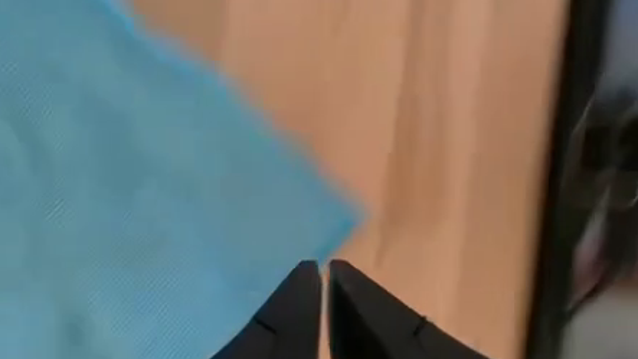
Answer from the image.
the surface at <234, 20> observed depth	23 cm
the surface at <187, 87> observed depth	22 cm
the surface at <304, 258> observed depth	24 cm
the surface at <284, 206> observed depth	23 cm
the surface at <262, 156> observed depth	23 cm
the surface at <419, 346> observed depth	7 cm
